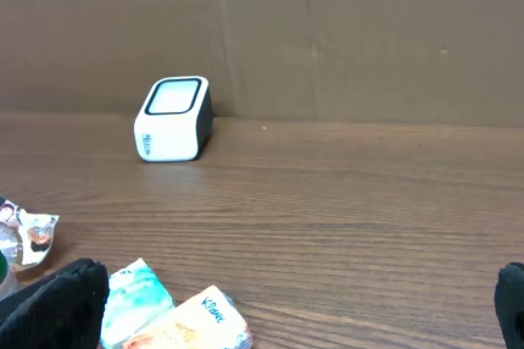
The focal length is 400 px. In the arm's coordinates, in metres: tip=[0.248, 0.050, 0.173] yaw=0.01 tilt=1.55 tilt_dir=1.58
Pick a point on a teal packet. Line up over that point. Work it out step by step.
Teal packet: at (139, 302)
Going straight down, the gripper lands: below the picture
Error right in the picture ≈ -0.138 m
Error up in the picture ≈ 0.136 m
Picture right, in the arm's axes = (cos(yaw), sin(yaw)) = (cos(0.01), sin(0.01)) = (1.000, 0.010)
Picture up, in the arm's axes = (-sin(yaw), cos(yaw)) = (-0.010, 1.000)
Move = error right × picture right + error up × picture up = -0.138 × (1.000, 0.010) + 0.136 × (-0.010, 1.000) = (-0.139, 0.135) m
New position = tip + move = (0.248, 0.050) + (-0.139, 0.135) = (0.109, 0.185) m
Distance to move = √((-0.139)² + 0.135²) = 0.194 m
Lined up to begin with (within 0.02 m)? 0.194 ≥ 0.02, so no
